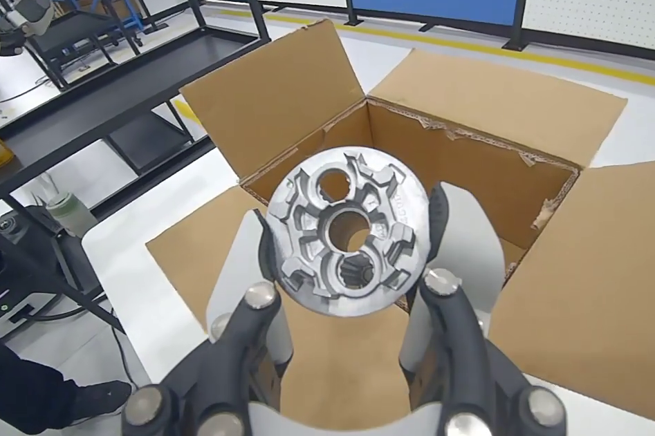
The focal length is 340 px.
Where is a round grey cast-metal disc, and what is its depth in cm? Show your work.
Location: (328, 276)
Opposite edges: (334, 148), (368, 313)
Apparent size = √((368 - 334)² + (313 - 148)²) = 168 px
True size ≈ 6.1 cm
Depth = focal length × true size / apparent size = 340 × 6.1 / 168 = 12.3 cm
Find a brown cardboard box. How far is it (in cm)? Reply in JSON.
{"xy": [602, 311], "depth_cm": 20.5}
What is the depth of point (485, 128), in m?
0.392
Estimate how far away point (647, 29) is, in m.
1.694
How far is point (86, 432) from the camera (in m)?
1.042
